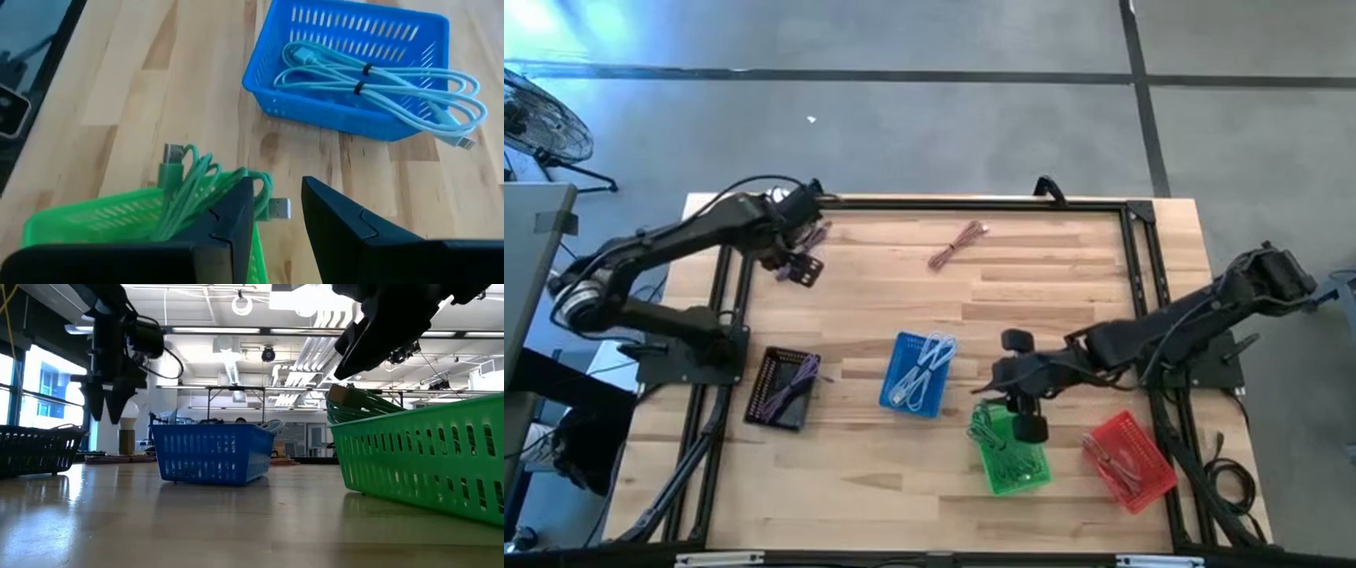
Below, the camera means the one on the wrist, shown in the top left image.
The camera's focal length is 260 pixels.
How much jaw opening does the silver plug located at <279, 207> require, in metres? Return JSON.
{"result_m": 0.013}
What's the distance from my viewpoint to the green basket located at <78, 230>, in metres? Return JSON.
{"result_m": 0.197}
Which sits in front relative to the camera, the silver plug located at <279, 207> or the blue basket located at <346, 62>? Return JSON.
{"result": "silver plug"}
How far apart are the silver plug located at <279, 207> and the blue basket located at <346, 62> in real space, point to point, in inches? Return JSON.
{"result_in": 6.3}
